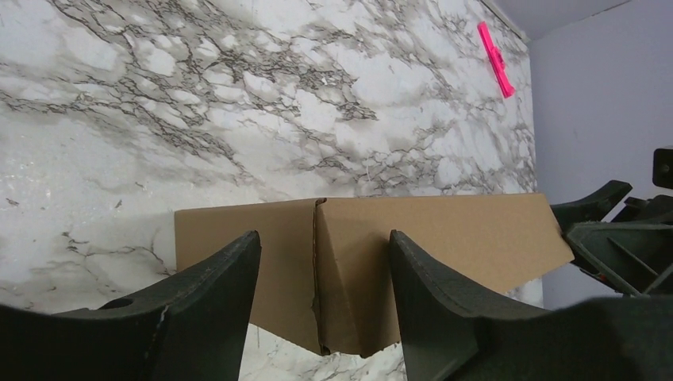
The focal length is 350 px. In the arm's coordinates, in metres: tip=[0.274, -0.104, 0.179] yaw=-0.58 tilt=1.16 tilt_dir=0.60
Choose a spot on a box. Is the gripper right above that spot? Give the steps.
Box: pixel (323, 305)
Where the gripper would land: (322, 238)
Error right in the image: about -0.005 m
Error up in the image: about -0.026 m
Image right, in the arm's axes = (cos(yaw), sin(yaw)) = (cos(-0.58), sin(-0.58)) = (0.836, -0.548)
Image up, in the arm's axes = (-sin(yaw), cos(yaw)) = (0.548, 0.836)
Move = error right * image right + error up * image up = -0.005 * (0.836, -0.548) + (-0.026) * (0.548, 0.836) = (-0.018, -0.019) m
New position = tip + move = (0.274, -0.104) + (-0.018, -0.019) = (0.256, -0.123) m
Distance to move = sqrt((-0.018)^2 + (-0.019)^2) = 0.026 m
Lined up (within 0.02 m)? 0.026 >= 0.02, so no
